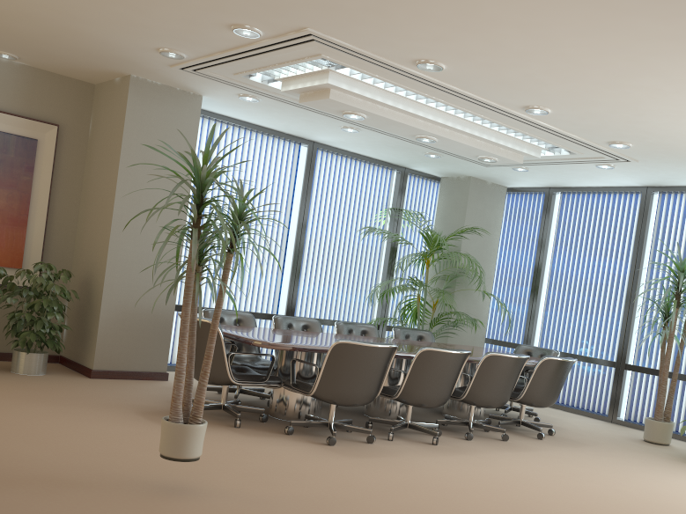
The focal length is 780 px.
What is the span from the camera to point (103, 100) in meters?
8.42

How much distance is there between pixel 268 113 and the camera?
883 centimetres

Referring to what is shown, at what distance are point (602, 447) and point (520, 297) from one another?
3.84m

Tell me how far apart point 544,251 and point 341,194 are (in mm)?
2976

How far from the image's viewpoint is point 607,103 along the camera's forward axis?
250 inches

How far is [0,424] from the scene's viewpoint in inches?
212

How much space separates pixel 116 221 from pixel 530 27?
4.65m

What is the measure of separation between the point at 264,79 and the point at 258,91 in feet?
1.22

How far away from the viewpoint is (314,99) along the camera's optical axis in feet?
23.0

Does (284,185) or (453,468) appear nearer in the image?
(453,468)

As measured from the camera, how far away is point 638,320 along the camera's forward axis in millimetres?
9740

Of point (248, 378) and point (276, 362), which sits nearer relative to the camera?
point (248, 378)

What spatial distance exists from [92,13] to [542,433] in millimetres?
5545

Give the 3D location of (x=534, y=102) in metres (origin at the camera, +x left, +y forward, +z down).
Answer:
(-1.64, 6.66, -1.31)

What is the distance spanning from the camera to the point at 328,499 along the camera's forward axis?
455 centimetres

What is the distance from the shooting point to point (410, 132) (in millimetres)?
7746

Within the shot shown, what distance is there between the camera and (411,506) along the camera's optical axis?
4.62 meters

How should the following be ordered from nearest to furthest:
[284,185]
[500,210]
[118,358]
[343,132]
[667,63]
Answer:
1. [667,63]
2. [118,358]
3. [343,132]
4. [284,185]
5. [500,210]

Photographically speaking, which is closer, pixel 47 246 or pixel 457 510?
pixel 457 510

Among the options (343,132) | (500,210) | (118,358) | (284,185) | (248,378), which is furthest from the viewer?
(500,210)

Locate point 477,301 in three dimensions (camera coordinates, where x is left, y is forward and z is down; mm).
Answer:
(-1971, 11263, 650)

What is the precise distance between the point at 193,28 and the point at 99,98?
9.25 ft

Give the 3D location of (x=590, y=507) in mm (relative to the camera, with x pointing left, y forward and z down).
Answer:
(-1700, 5156, 1719)
